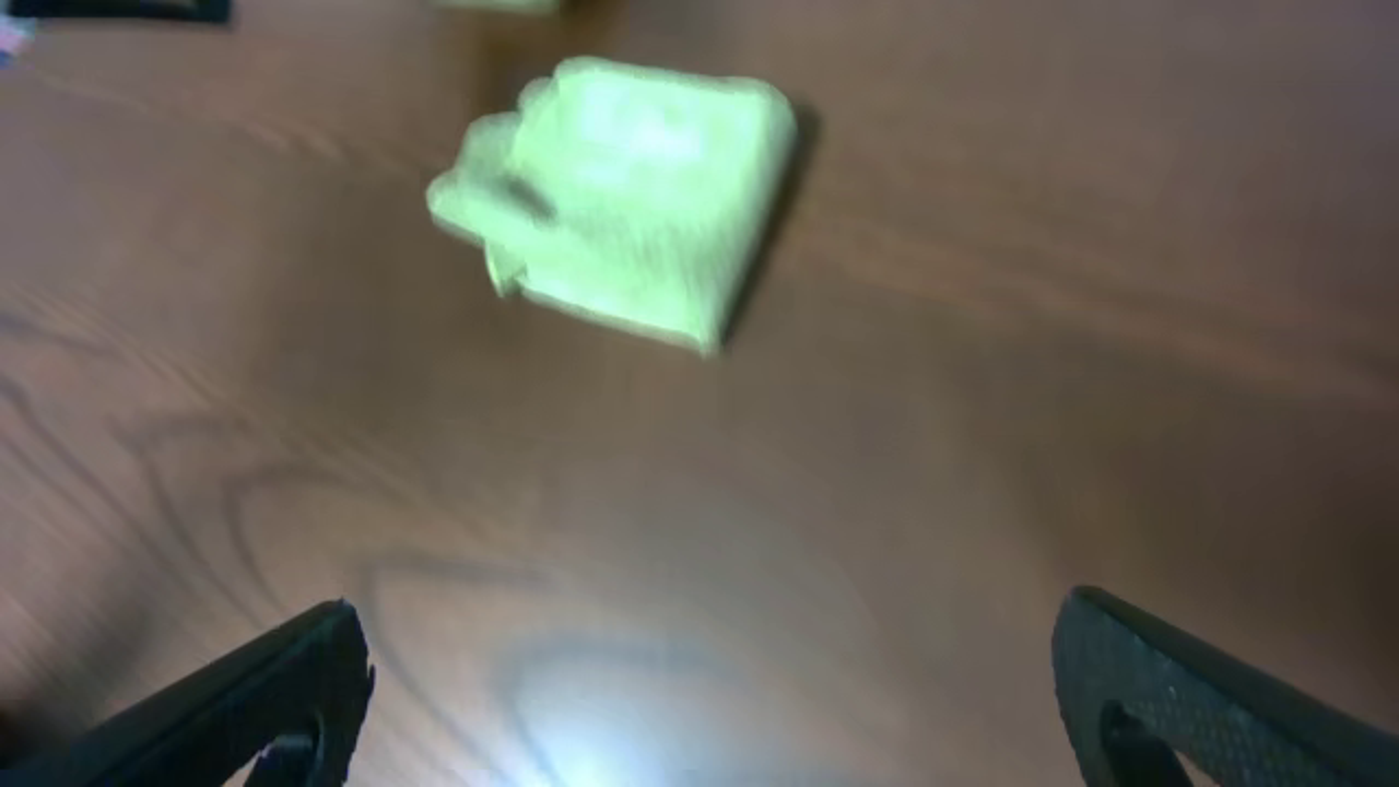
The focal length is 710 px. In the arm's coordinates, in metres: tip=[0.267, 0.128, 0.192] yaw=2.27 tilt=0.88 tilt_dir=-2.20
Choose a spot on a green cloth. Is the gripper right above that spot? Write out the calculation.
Green cloth: at (608, 186)
Going straight down, the gripper lands at: (843, 688)
Error right in the picture ≈ -0.090 m
Error up in the picture ≈ 0.225 m
Picture right, in the arm's axes = (cos(yaw), sin(yaw)) = (cos(2.27), sin(2.27)) = (-0.644, 0.765)
Picture up, in the arm's axes = (-sin(yaw), cos(yaw)) = (-0.765, -0.644)
Move = error right · picture right + error up · picture up = -0.090 · (-0.644, 0.765) + 0.225 · (-0.765, -0.644) = (-0.114, -0.214) m
Goal = tip + move = (0.267, 0.128) + (-0.114, -0.214) = (0.153, -0.086) m
Length of the move = √((-0.114)² + (-0.214)²) = 0.242 m
Lined up (within 0.02 m)? 0.242 ≥ 0.02, so no
